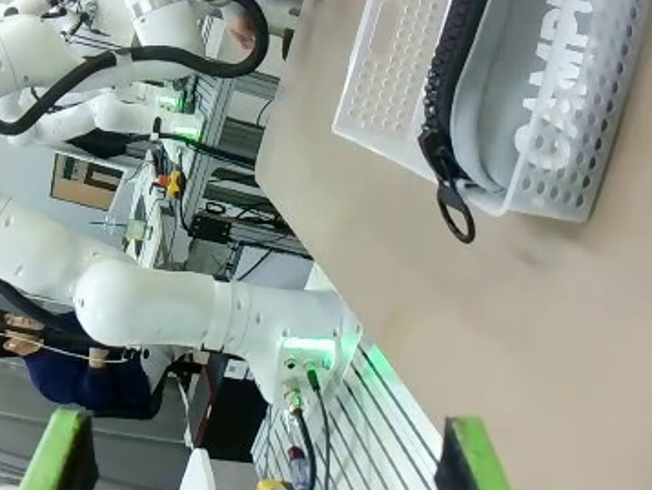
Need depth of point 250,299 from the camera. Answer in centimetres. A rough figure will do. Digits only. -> 97
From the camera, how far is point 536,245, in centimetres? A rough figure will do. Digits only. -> 44
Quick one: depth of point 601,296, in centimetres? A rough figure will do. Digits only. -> 37
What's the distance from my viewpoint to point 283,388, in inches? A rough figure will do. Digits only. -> 39
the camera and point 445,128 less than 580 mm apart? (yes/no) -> yes
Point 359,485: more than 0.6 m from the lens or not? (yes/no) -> yes
